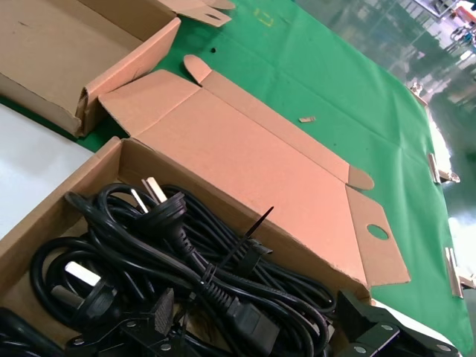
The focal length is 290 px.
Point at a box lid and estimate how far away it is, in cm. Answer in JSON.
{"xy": [212, 126], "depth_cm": 30.7}
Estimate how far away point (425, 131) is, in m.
0.63
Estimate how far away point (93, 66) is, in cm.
30.8
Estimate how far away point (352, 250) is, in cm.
27.9
